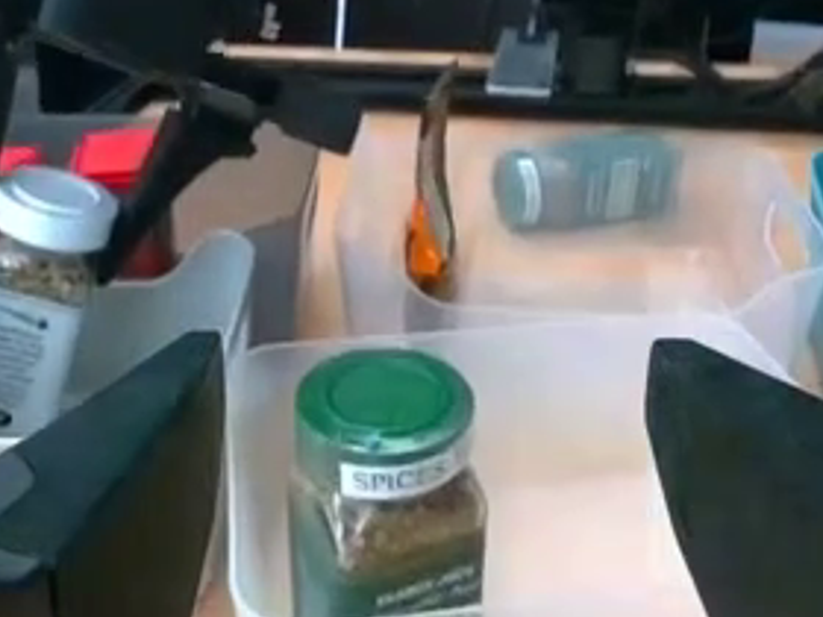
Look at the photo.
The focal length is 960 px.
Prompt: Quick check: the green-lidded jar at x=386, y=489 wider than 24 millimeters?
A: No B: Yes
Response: B

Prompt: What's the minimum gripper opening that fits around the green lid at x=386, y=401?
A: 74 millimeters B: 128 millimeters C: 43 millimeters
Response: C

